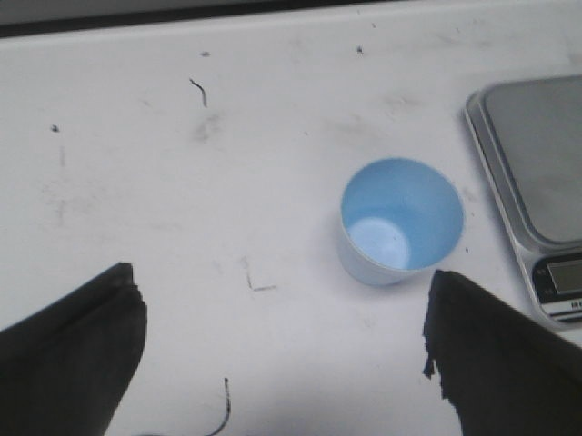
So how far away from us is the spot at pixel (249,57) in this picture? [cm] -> 41.9 cm
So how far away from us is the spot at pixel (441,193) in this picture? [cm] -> 28.9 cm
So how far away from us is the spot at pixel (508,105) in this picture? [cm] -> 35.5 cm
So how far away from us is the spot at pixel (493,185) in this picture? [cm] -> 34.7 cm
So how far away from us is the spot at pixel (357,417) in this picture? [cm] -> 29.4 cm
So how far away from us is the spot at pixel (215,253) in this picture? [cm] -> 33.7 cm
